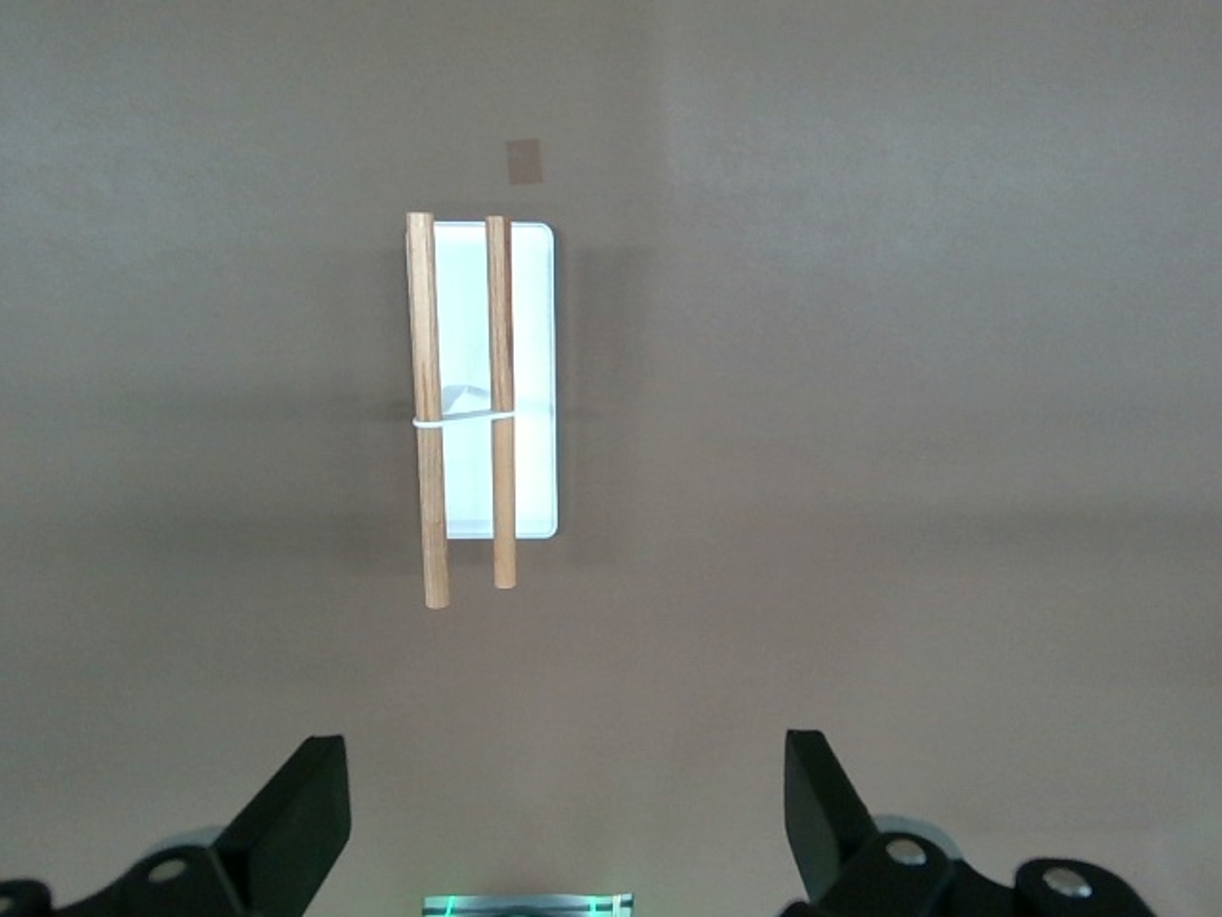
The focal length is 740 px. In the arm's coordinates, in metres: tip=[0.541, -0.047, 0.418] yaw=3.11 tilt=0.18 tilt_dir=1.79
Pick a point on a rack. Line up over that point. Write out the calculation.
Rack: pixel (537, 344)
Going straight down, the gripper lands at: (578, 403)
Error right in the image: about -0.030 m
Error up in the image: about 0.047 m
Image right, in the arm's axes = (cos(yaw), sin(yaw)) = (cos(3.11), sin(3.11)) = (-1.000, 0.032)
Image up, in the arm's axes = (-sin(yaw), cos(yaw)) = (-0.032, -1.000)
Move = error right * image right + error up * image up = -0.030 * (-1.000, 0.032) + 0.047 * (-0.032, -1.000) = (0.028, -0.048) m
Target = tip + move = (0.541, -0.047) + (0.028, -0.048) = (0.569, -0.095) m
Length of the move = sqrt(0.028^2 + (-0.048)^2) = 0.056 m
Already lined up (within 0.02 m)? 0.056 >= 0.02, so no
